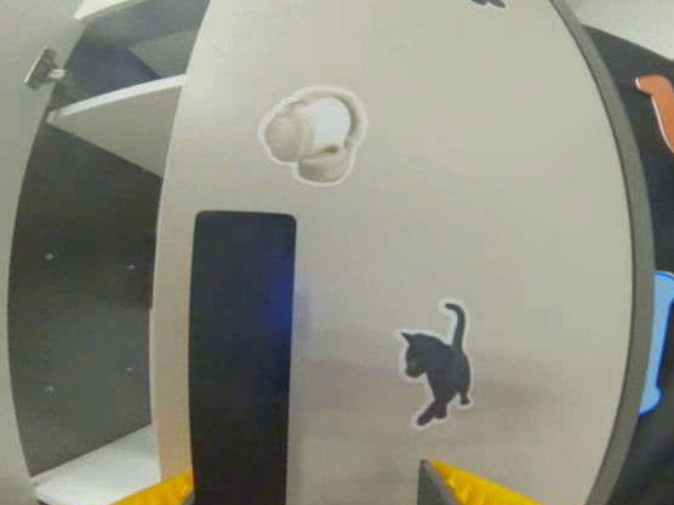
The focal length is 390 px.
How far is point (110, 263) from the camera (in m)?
0.473
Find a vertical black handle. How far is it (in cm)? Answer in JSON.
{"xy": [240, 385], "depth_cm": 11.8}
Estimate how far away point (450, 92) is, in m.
0.157
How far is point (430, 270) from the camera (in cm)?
15.9
